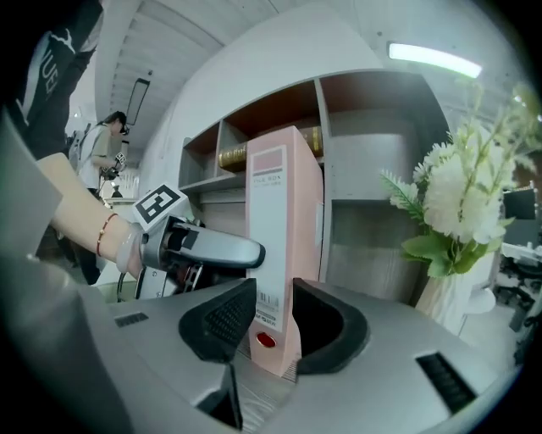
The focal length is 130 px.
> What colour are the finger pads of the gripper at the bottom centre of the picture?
Black
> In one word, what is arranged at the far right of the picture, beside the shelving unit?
Flowers
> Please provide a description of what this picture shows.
A wide-angle view from a gripper shows its dark jaws around a tall pink box in front of a shelving unit, with a second gripper to the left and a floral arrangement to the right.
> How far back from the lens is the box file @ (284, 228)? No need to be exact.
107 mm
